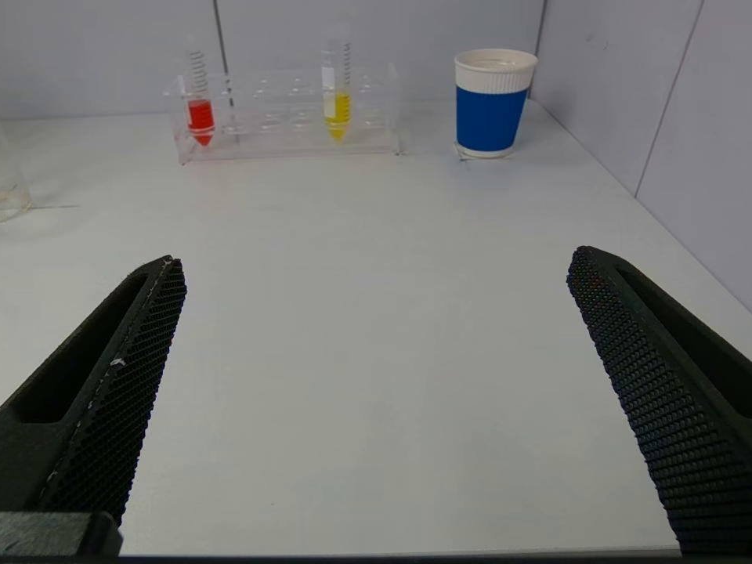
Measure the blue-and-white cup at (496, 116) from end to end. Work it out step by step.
Actual size ~ 11.0 cm
Endpoints: (496, 48), (496, 157)
Size in the image = 157 - 48 = 109 px
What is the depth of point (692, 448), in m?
0.080
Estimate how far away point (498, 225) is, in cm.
41.9
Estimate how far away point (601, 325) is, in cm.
11.0
